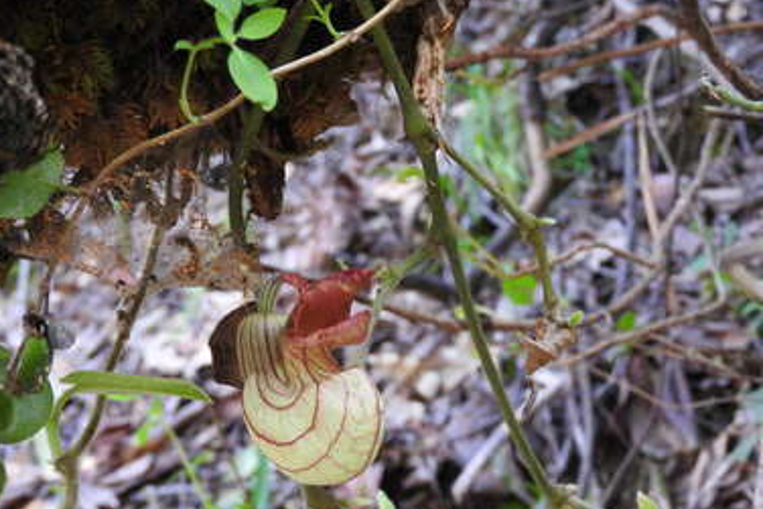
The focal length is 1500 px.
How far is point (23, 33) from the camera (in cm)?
24.6
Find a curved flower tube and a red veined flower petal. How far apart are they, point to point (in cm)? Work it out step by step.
Curved flower tube: pixel (311, 382), depth ≈ 25.1 cm
Red veined flower petal: pixel (325, 303), depth ≈ 25.5 cm
Difference across the image ≈ 1.4 cm
Depth difference = 25.5 − 25.1 = 0.4 cm
Straight-line distance = √(difference across the image² + depth difference²) = √(1.4² + 0.4²) = 1.5 cm
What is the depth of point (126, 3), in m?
0.258
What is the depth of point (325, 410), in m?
0.247
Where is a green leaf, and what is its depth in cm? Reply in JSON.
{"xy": [134, 386], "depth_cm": 25.3}
